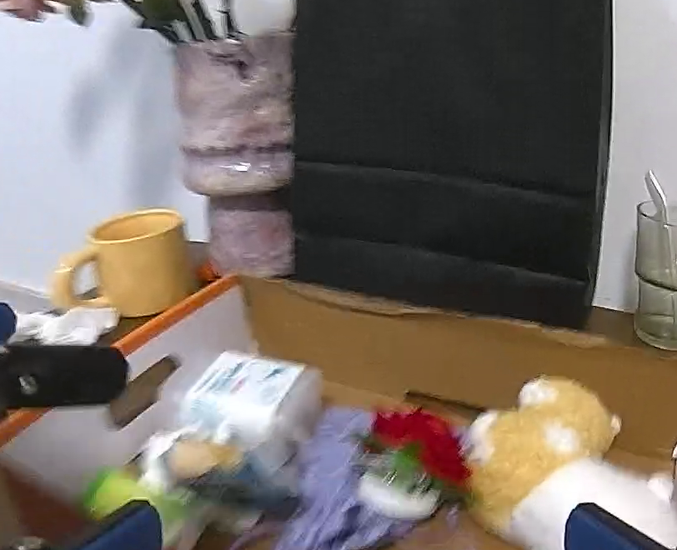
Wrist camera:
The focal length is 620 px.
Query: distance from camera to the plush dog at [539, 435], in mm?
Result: 279 millimeters
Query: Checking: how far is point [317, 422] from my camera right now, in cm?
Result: 37.6 centimeters
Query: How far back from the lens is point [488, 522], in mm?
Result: 279 millimeters
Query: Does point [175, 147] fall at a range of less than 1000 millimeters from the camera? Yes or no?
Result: Yes
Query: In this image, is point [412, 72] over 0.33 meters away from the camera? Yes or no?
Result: Yes
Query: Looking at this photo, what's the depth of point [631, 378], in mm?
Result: 330 millimeters
